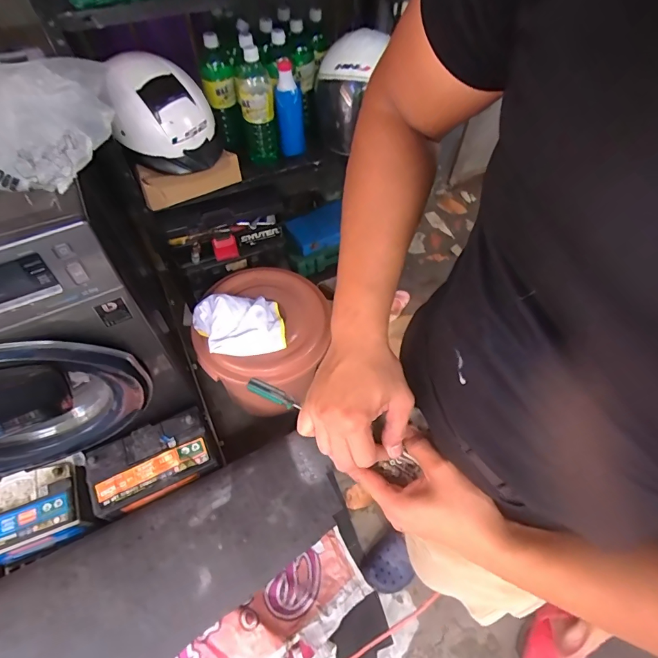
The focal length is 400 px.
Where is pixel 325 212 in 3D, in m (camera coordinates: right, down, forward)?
(-0.012, -0.407, 1.381)

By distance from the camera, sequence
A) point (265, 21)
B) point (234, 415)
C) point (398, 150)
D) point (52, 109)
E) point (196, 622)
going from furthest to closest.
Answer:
point (234, 415)
point (265, 21)
point (196, 622)
point (52, 109)
point (398, 150)

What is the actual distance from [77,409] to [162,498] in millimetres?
314

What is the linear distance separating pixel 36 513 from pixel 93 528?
13.7 cm

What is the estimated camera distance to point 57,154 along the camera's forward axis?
24.33 inches

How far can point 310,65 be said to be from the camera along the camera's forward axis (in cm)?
100.0

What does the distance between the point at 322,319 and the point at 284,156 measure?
447mm

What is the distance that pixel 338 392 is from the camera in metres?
0.365

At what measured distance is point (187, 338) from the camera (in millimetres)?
1514

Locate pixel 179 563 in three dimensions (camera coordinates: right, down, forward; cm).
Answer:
(-33.2, 52.2, 88.3)

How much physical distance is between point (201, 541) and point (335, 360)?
29.69 inches

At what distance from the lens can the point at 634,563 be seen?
28.9 centimetres

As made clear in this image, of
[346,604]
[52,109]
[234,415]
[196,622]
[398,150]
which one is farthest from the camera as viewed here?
[234,415]

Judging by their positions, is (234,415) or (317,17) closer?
(317,17)

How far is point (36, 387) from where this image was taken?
0.795 metres

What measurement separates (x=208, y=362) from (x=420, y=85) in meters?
0.836

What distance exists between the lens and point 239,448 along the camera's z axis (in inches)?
51.16

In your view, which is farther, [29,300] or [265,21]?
[265,21]

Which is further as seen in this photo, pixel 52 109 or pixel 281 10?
pixel 281 10

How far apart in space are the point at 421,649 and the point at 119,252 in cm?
138.0

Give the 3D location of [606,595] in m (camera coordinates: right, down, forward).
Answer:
(0.204, 0.196, 0.290)

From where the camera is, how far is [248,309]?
102.5 cm

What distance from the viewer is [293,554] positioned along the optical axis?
900 millimetres
